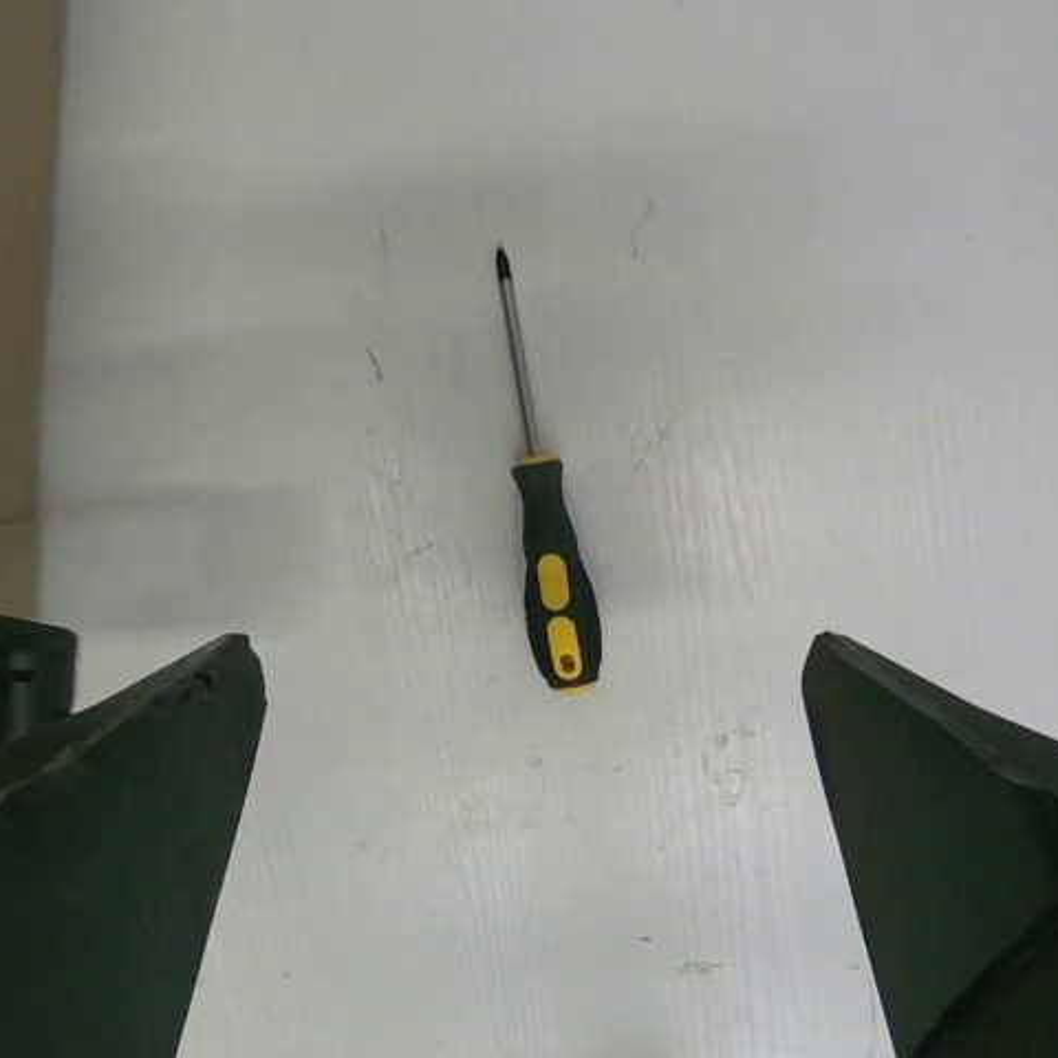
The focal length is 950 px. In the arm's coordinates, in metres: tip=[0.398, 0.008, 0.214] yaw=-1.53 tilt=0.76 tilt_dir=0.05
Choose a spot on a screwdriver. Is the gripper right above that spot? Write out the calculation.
Screwdriver: pixel (558, 589)
Spot straight below the gripper: (546, 526)
Gap right in the image ~ 0.004 m
Gap up in the image ~ -0.021 m
Image right, in the arm's axes = (cos(yaw), sin(yaw)) = (cos(-1.53), sin(-1.53)) = (0.041, -0.999)
Image up, in the arm's axes = (-sin(yaw), cos(yaw)) = (0.999, 0.041)
Move = gap right * image right + gap up * image up = 0.004 * (0.041, -0.999) + (-0.021) * (0.999, 0.041) = (-0.021, -0.005) m
Goal = tip + move = (0.398, 0.008) + (-0.021, -0.005) = (0.377, 0.003) m
Distance to move = sqrt((-0.021)**2 + (-0.005)**2) = 0.022 m
Lined up (within 0.02 m)? 0.022 >= 0.02, so no
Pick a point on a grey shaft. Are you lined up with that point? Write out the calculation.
Grey shaft: pixel (512, 325)
Spot straight below the gripper: (546, 526)
Gap right in the image ~ -0.011 m
Gap up in the image ~ 0.070 m
Image right, in the arm's axes = (cos(yaw), sin(yaw)) = (cos(-1.53), sin(-1.53)) = (0.041, -0.999)
Image up, in the arm's axes = (-sin(yaw), cos(yaw)) = (0.999, 0.041)
Move = gap right * image right + gap up * image up = -0.011 * (0.041, -0.999) + 0.070 * (0.999, 0.041) = (0.069, 0.014) m
Goal = tip + move = (0.398, 0.008) + (0.069, 0.014) = (0.467, 0.022) m
Distance to move = sqrt(0.069**2 + 0.014**2) = 0.070 m
Lined up (within 0.02 m)? 0.070 >= 0.02, so no
